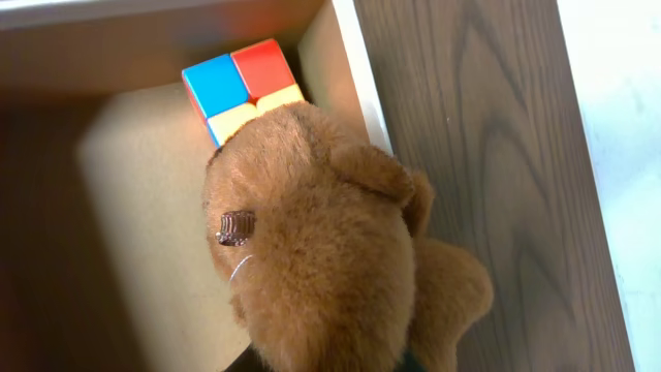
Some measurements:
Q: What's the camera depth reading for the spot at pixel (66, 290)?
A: 18.4 centimeters
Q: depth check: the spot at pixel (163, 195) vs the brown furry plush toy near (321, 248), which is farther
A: the spot at pixel (163, 195)
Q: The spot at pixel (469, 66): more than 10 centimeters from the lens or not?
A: yes
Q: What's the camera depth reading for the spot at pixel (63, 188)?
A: 18.2 centimeters
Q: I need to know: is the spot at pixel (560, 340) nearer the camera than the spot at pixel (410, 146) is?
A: no
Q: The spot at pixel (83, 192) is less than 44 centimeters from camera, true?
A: yes
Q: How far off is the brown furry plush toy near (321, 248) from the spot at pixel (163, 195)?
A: 16.0 centimeters
